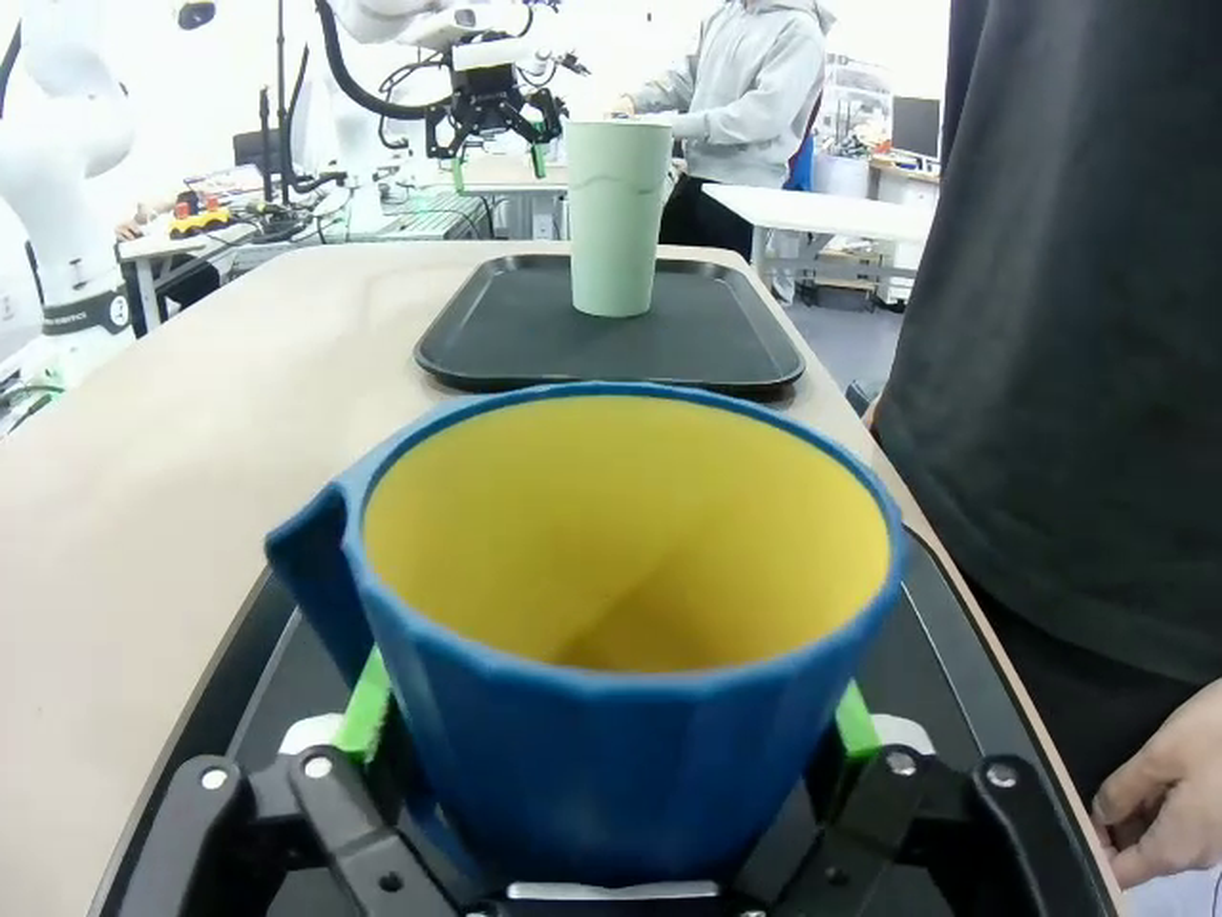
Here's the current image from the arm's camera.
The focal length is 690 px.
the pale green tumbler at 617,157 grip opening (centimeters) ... 7.2
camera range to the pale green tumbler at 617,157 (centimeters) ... 48.7
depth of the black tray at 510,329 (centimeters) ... 52.6
